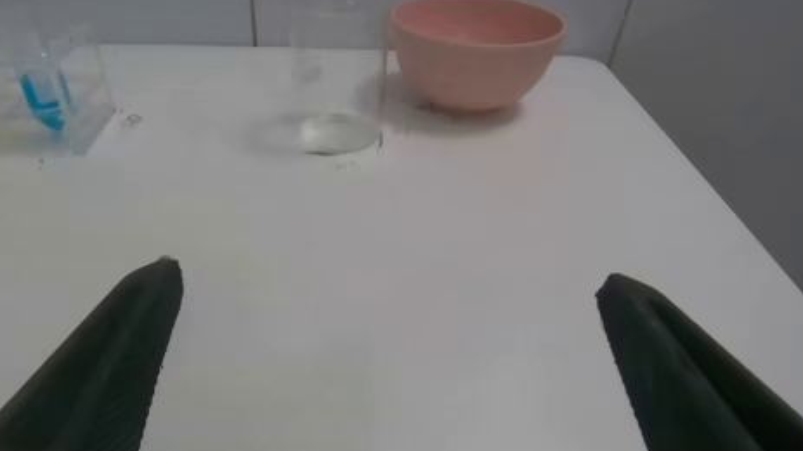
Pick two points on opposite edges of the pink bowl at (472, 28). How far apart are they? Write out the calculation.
Actual span: about 12.5 cm
Opposite edges: (398, 52), (554, 52)
Span in pixels = 554 - 398 = 156 px
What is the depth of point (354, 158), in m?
0.45
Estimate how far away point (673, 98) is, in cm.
66.5
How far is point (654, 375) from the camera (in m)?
0.10
